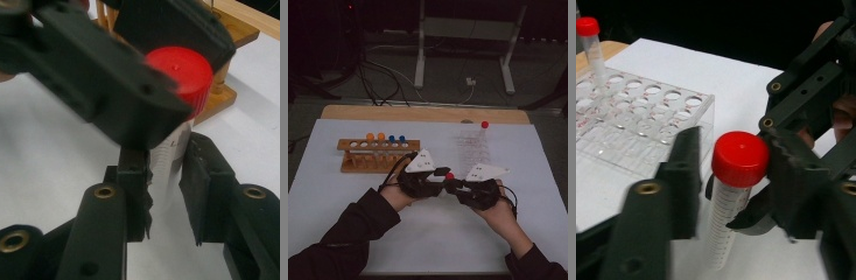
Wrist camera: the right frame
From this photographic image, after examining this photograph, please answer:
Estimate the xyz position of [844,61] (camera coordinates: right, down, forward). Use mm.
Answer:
(66, -40, 131)

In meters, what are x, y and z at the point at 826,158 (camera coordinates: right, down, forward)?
(0.048, 0.008, 0.111)

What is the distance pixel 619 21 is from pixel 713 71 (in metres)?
1.17

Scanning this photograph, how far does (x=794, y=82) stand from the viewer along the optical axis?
13.8 centimetres

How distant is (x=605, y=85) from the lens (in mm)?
270

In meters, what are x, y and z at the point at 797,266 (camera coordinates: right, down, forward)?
(0.068, 0.106, 0.213)

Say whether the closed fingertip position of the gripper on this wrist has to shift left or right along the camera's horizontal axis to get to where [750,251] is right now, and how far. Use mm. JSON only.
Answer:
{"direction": "right", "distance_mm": 22}

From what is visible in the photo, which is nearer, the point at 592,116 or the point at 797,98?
the point at 797,98

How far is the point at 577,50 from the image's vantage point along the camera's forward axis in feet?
5.77

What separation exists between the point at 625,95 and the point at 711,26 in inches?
33.76

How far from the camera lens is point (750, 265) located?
211 millimetres

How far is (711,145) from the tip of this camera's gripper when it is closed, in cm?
19.5

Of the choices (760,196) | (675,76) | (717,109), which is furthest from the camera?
(675,76)

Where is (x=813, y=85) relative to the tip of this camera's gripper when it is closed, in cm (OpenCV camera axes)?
(4.3, -3.6, 1.8)

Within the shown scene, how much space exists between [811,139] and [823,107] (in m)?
0.02

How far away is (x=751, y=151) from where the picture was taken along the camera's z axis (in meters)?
0.10

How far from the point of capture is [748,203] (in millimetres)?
116

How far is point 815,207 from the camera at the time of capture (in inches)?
2.81

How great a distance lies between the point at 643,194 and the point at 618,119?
183mm

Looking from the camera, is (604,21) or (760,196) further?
(604,21)

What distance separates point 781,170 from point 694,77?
36.2cm

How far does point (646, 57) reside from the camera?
46.3 centimetres

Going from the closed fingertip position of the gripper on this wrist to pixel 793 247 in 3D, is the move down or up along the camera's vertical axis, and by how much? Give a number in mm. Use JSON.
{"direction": "down", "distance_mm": 88}

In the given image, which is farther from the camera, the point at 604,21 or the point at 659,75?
the point at 604,21

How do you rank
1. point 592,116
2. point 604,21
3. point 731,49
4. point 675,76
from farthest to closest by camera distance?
point 604,21
point 731,49
point 675,76
point 592,116

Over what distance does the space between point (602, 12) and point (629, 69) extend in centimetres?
107.9

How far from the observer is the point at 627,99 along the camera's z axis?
0.25m
